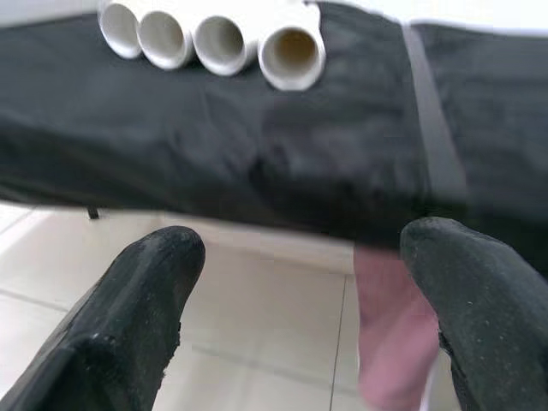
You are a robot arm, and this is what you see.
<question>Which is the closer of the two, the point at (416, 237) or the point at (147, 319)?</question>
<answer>point at (147, 319)</answer>
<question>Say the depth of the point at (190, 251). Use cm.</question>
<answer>9.2</answer>
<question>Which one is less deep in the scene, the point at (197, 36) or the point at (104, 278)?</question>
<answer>point at (104, 278)</answer>
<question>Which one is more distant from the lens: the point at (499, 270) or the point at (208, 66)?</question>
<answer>point at (208, 66)</answer>
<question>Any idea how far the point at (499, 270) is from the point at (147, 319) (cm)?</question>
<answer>6.8</answer>
